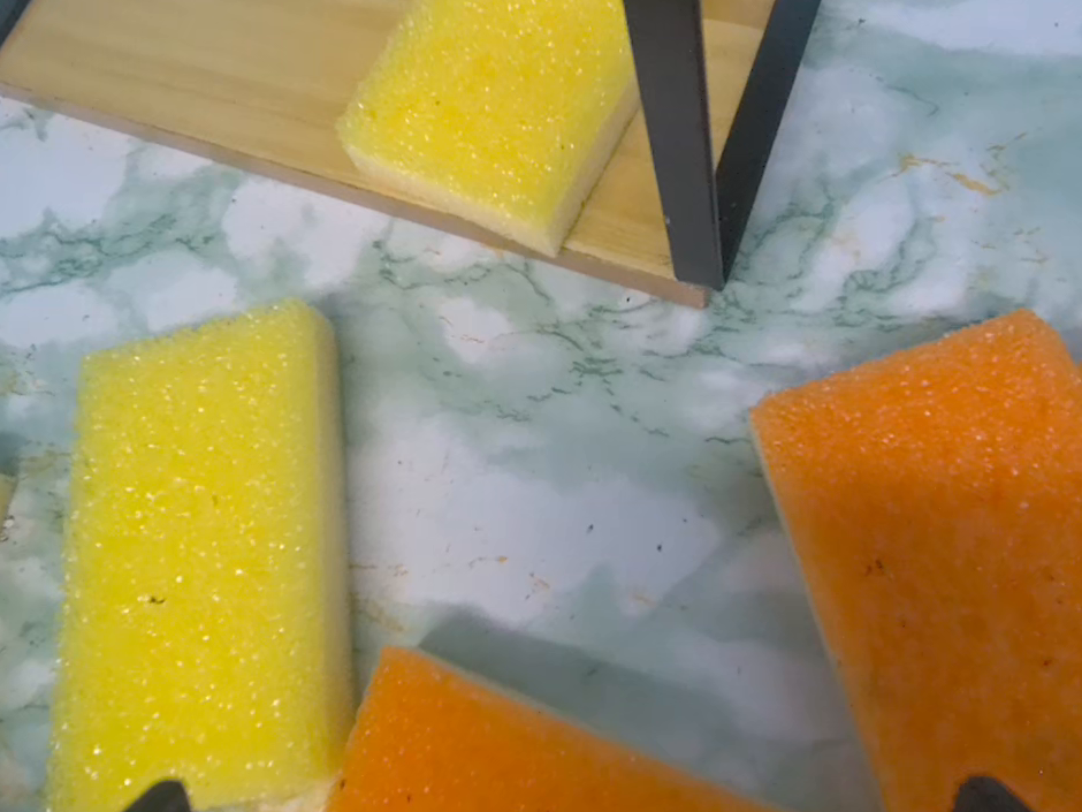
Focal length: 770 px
### Going by the picture, should the bright yellow rectangular sponge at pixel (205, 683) be shifted left or right to make it more off-centre?
left

### If I flick the bright yellow rectangular sponge sideways toward whichever left-or-right border of the image is closest, does it go right or left?
left

